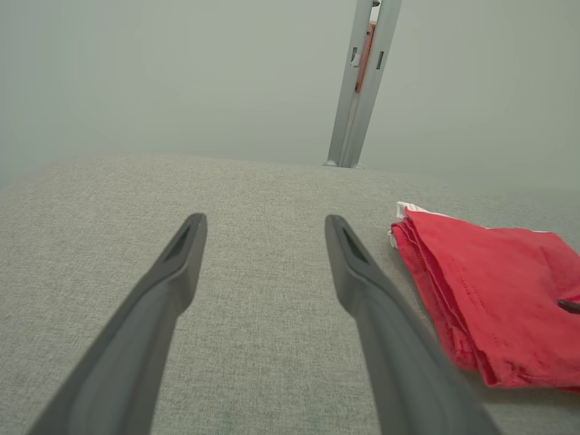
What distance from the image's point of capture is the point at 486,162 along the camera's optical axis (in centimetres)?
78.2

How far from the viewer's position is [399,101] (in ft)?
2.252

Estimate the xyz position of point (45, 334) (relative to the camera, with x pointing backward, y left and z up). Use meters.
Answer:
(-0.181, 0.165, -0.080)

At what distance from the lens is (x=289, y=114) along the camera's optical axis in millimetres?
701

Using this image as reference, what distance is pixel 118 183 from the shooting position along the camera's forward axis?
1.109 ft

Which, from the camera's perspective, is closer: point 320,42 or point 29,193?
point 29,193

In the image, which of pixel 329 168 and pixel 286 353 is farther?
pixel 329 168

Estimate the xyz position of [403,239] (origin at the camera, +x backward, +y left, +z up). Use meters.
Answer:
(-0.259, -0.094, -0.018)

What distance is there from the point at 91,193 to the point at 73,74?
1.640ft

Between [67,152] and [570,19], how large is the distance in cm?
118.0

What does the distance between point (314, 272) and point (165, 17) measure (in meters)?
0.621

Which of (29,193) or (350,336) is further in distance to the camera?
(29,193)

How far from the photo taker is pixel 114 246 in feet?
0.821

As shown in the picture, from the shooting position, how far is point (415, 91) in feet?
2.215

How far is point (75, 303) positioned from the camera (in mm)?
201

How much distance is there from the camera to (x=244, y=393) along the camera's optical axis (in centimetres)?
17.4

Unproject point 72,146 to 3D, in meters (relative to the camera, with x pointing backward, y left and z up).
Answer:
(-0.709, 0.574, 0.188)

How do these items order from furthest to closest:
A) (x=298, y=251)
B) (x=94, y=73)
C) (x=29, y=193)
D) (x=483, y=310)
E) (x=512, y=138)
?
1. (x=512, y=138)
2. (x=94, y=73)
3. (x=29, y=193)
4. (x=298, y=251)
5. (x=483, y=310)

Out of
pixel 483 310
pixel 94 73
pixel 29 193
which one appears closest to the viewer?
pixel 483 310

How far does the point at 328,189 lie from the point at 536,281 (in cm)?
21.4

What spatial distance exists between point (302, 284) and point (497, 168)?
778mm

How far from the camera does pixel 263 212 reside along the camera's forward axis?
0.314 m

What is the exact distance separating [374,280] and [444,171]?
80.8 centimetres
